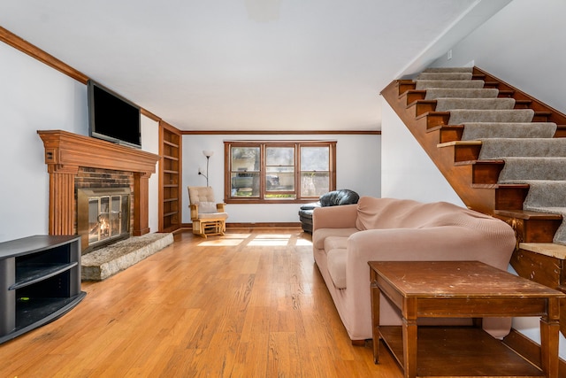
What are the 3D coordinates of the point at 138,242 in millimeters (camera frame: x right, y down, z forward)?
(-2044, 750, 4141)

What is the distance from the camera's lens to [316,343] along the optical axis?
71.3 inches

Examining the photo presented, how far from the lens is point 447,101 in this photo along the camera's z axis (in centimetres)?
294

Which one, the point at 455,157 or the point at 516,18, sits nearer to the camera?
the point at 455,157

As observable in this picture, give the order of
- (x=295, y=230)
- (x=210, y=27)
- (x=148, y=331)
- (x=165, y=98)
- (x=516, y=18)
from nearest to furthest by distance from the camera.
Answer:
(x=148, y=331) → (x=210, y=27) → (x=516, y=18) → (x=165, y=98) → (x=295, y=230)

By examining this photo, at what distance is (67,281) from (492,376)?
9.55 feet

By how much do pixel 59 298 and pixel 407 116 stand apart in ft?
12.0

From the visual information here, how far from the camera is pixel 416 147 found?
304 centimetres

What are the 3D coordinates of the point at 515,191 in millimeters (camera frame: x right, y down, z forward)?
(1421, 16, 1792)

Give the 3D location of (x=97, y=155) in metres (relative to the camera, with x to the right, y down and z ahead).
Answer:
(-2.18, -0.40, 3.44)

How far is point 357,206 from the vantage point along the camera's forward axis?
354cm

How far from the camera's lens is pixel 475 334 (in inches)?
59.8

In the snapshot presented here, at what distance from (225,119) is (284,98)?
69.3 inches

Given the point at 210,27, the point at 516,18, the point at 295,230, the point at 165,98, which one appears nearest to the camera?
the point at 210,27

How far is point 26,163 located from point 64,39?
1153 millimetres

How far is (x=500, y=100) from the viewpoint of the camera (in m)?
3.04

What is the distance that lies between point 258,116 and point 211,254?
8.49ft

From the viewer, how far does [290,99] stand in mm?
4273

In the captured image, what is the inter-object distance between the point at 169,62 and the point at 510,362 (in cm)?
339

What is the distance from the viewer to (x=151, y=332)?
195cm

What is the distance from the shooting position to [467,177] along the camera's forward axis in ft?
6.67

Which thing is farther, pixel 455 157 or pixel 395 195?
pixel 395 195

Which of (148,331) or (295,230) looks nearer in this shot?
(148,331)
